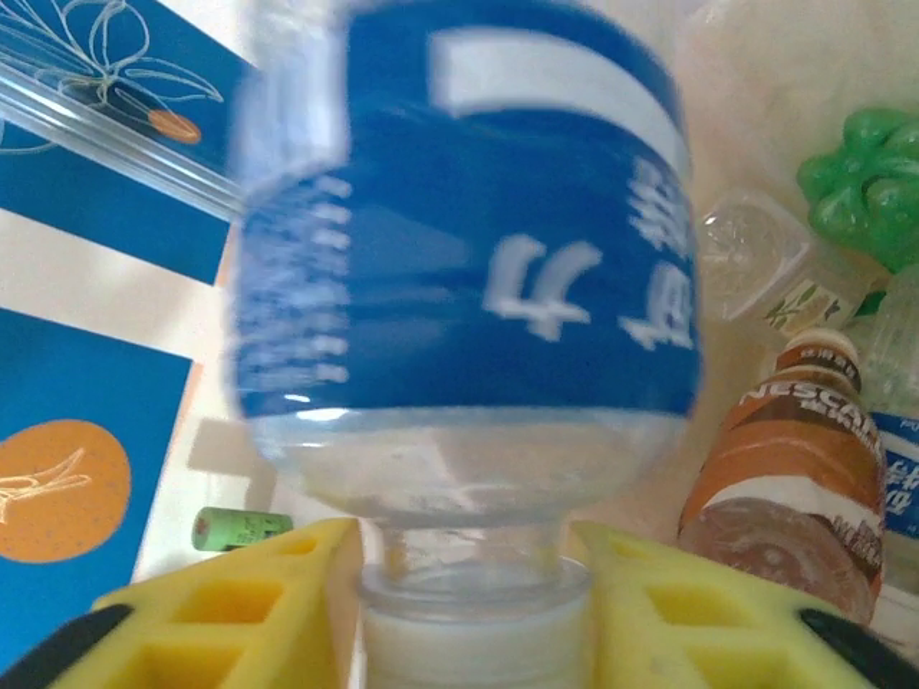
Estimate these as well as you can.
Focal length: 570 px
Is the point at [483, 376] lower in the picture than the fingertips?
no
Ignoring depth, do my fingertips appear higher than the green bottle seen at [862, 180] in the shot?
no
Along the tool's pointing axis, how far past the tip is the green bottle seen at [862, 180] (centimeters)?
17.9 centimeters
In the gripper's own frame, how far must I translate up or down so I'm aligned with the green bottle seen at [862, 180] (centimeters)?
up by 2.8 centimeters
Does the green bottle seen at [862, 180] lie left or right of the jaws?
right
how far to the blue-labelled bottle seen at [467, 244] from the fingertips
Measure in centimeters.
5.2 centimeters
